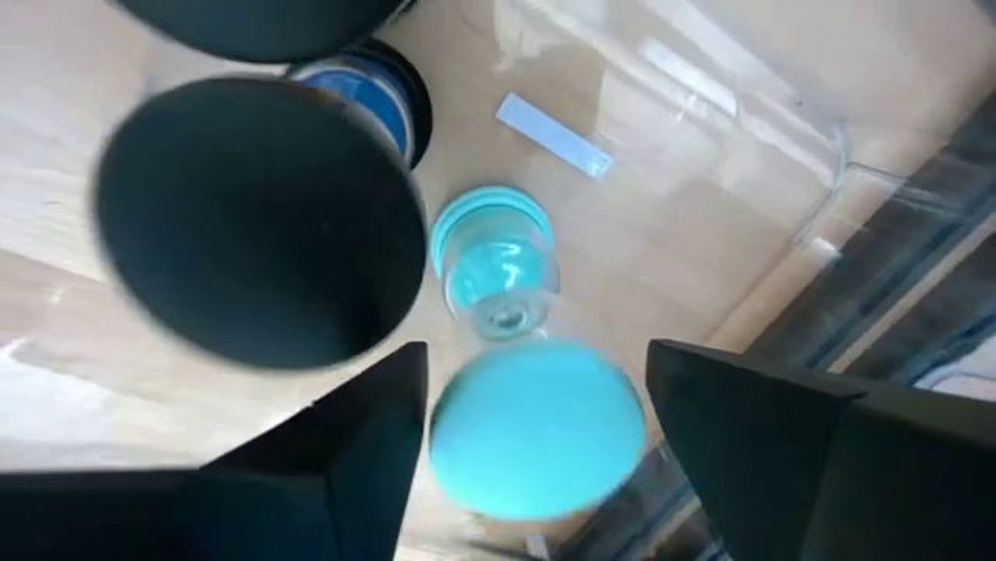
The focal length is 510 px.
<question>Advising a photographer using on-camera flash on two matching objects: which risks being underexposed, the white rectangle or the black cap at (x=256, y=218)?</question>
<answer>The white rectangle</answer>
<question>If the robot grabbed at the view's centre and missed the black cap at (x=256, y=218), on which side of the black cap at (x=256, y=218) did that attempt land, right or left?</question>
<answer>Right</answer>
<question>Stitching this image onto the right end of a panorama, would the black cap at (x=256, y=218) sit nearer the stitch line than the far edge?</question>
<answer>Yes</answer>
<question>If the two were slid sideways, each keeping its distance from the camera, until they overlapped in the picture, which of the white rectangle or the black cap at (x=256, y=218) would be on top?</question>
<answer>The black cap</answer>
